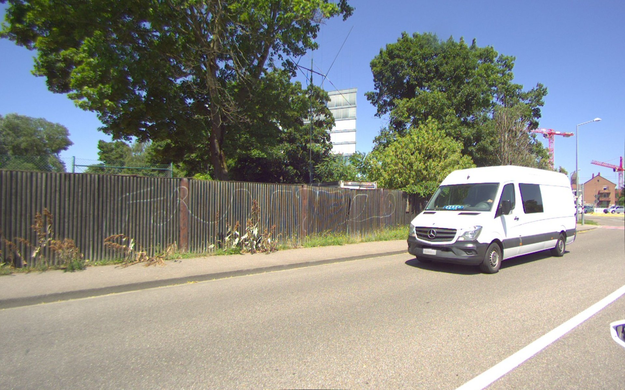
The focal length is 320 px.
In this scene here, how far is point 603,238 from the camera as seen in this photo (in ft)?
48.5

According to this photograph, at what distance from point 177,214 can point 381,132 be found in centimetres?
2017

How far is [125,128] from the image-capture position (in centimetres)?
1431

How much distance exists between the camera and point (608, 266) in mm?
7828

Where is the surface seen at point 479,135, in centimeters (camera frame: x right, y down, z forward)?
(1208, -435, 2352)

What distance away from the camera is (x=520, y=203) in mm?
8303

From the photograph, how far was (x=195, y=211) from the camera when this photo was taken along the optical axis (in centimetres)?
902

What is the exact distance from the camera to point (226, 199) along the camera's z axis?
31.4ft

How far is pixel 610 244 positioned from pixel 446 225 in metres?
9.14

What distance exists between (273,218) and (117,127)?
9739mm

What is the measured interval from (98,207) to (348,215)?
804 centimetres

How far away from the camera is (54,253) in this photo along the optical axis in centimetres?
661

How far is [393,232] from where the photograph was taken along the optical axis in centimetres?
1345

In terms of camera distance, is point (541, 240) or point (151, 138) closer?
point (541, 240)

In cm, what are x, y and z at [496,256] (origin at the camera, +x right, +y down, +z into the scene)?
(424, 134, 747)

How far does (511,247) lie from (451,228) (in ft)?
5.56

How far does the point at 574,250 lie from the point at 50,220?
14.8 m

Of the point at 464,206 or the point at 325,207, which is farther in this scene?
the point at 325,207

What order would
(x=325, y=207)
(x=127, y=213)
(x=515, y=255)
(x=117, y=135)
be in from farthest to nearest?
1. (x=117, y=135)
2. (x=325, y=207)
3. (x=515, y=255)
4. (x=127, y=213)

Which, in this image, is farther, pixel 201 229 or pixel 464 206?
pixel 201 229

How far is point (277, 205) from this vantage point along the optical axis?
1054 centimetres

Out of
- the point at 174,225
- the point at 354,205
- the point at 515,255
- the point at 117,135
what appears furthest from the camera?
the point at 117,135

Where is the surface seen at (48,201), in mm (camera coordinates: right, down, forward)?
(-5925, 96, 7128)
